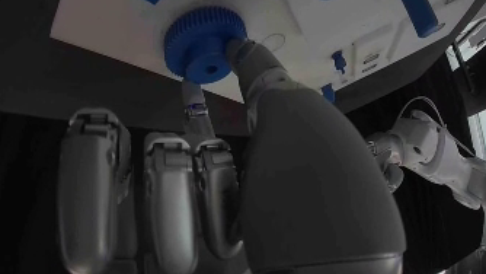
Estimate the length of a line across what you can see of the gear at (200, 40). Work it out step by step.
Actual size ≈ 3.7 cm
Edge pixels: (170, 26), (226, 53)
Size in the image = √((226 - 170)² + (53 - 26)²) = 62 px
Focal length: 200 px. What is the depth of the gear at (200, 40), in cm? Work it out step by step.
Distance = focal length × actual size / size in the image = 200 × 3.7 / 62 = 11.9 cm
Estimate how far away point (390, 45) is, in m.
0.223
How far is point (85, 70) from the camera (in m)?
0.125
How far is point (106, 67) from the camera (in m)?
0.133
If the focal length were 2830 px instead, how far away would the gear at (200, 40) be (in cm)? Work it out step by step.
Distance = focal length × actual size / size in the image = 2830 × 3.7 / 62 = 168.9 cm
